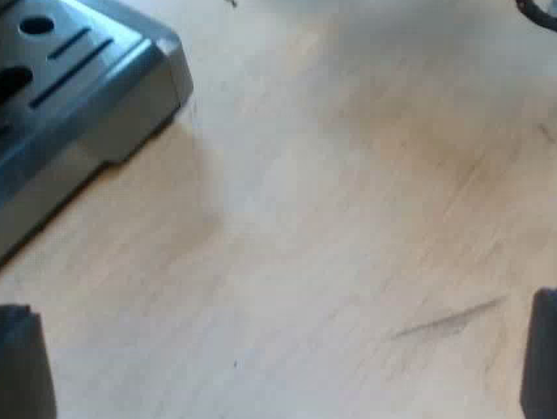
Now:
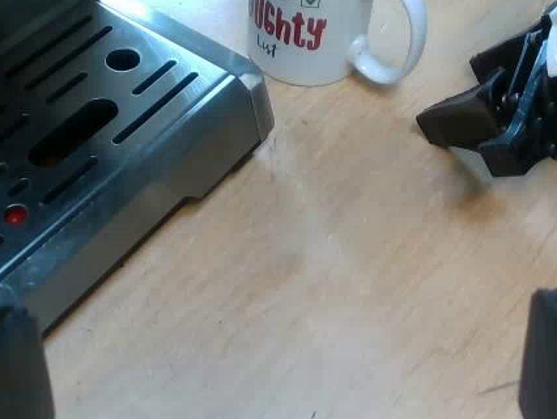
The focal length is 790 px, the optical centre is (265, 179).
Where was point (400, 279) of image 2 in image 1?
[318, 233]
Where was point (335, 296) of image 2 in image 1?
[255, 252]
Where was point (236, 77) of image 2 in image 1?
[152, 43]
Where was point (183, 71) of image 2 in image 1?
[99, 36]
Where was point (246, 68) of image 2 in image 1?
[163, 33]
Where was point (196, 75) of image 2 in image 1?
[112, 40]
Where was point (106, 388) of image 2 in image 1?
hidden
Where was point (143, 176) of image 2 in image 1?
[59, 139]
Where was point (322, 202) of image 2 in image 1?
[242, 163]
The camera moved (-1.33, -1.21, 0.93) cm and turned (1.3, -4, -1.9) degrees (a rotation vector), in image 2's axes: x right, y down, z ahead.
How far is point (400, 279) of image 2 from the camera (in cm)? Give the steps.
In image 1: (318, 233)
Lens distortion: small
Without the rotation = (318, 233) rotated by (-1.3, 4, 1.9) degrees = (372, 254)
Disparity in x = 372 - 400 = -28 px
Pixels from centre = 372 - 265 = 107 px
Depth = (focal length × move right - pixels from centre × move ahead) / disparity = (790 × (-1.33) - 107 × 0.93) / (-28) = (-1050.7 - 99.51) / (-28) = -1150.21 / (-28) = 41.1 cm
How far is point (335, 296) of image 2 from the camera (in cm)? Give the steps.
In image 1: (255, 252)
Lens distortion: small
Without the rotation = (255, 252) rotated by (-1.3, 4, 1.9) degrees = (308, 271)
Disparity in x = 308 - 335 = -27 px
Pixels from centre = 308 - 265 = 43 px
Depth = (focal length × move right - pixels from centre × move ahead) / disparity = (790 × (-1.33) - 43 × 0.93) / (-27) = (-1050.7 - 39.99) / (-27) = -1090.69 / (-27) = 40.4 cm
